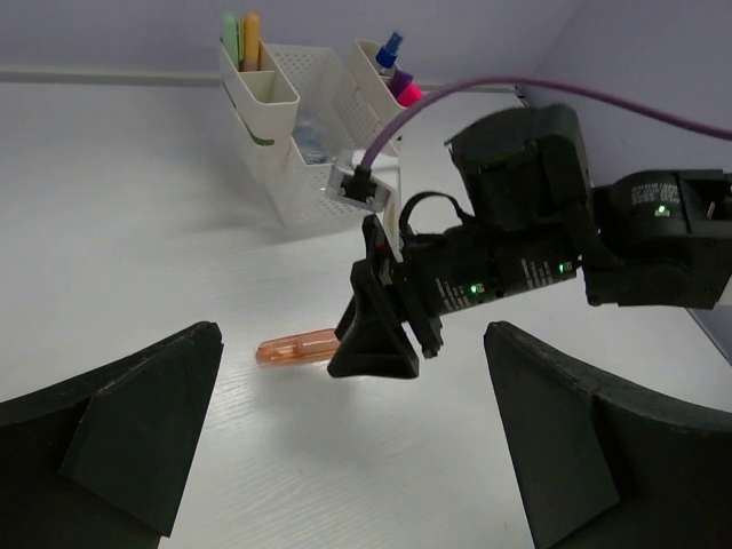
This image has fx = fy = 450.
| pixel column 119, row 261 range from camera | 16.8 inches |
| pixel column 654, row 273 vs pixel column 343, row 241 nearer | pixel column 654, row 273 |
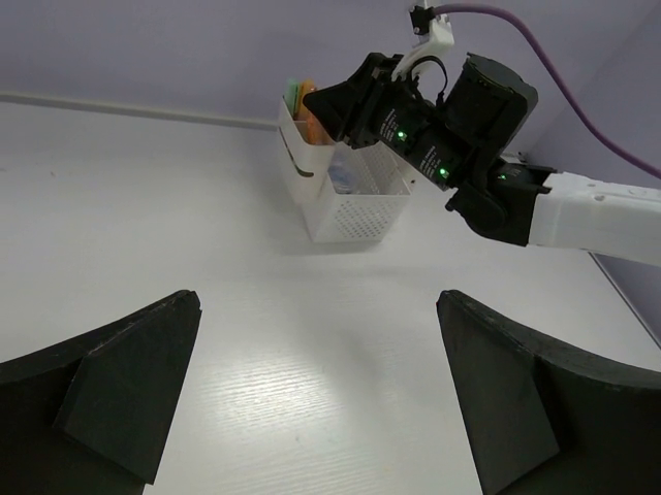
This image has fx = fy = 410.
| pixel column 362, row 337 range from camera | 20.0 inches |
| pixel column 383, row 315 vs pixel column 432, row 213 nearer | pixel column 383, row 315 |
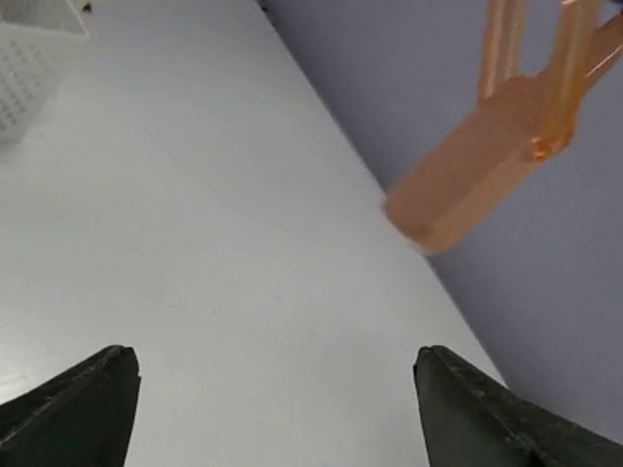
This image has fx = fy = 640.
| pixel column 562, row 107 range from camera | 5.6 inches |
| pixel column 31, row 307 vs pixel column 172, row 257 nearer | pixel column 31, row 307 |
